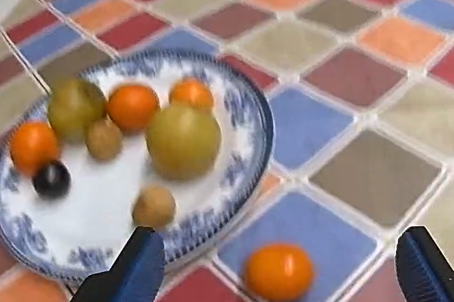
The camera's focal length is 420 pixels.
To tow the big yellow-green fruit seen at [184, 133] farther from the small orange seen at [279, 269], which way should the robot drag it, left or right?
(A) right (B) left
B
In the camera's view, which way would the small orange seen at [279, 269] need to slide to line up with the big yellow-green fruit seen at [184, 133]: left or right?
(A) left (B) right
A
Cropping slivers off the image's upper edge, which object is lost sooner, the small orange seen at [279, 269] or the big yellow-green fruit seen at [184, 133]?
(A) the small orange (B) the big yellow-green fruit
B
